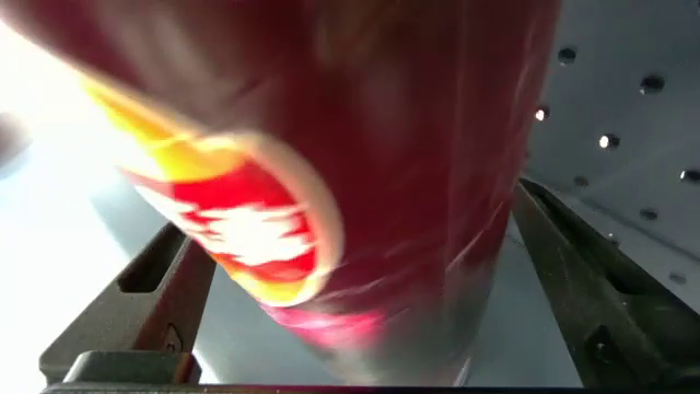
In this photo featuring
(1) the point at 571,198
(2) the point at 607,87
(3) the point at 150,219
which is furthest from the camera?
(3) the point at 150,219

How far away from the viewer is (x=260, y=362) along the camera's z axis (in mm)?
200

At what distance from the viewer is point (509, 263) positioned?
0.218 metres

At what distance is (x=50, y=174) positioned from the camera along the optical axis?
320mm

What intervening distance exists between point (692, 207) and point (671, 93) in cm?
4.6

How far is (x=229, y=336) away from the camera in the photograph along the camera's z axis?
211 mm

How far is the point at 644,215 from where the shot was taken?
0.455ft

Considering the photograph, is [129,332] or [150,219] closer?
[129,332]

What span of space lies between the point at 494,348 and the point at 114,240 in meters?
0.269

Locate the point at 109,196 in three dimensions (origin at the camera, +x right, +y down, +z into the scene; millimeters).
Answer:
(-195, 0, 293)

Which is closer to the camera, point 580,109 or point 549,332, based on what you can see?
point 580,109

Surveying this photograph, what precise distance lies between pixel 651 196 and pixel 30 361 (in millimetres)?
339

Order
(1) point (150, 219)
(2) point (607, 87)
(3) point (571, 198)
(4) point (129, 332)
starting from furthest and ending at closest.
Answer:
(1) point (150, 219) → (3) point (571, 198) → (2) point (607, 87) → (4) point (129, 332)

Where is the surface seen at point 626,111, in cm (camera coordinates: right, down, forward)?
(9.2, -2.8, 11.7)

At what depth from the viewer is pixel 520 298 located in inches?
8.11

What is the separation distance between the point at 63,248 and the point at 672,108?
35.8cm

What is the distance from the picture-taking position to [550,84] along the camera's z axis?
5.12 inches

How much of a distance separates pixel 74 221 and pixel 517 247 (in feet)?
1.080

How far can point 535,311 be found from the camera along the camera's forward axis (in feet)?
0.659

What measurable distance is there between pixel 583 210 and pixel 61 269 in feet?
1.089

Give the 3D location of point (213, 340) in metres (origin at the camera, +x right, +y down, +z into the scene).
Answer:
(-0.079, 0.086, 0.211)

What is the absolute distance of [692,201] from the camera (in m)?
0.122

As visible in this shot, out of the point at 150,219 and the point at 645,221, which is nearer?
the point at 645,221
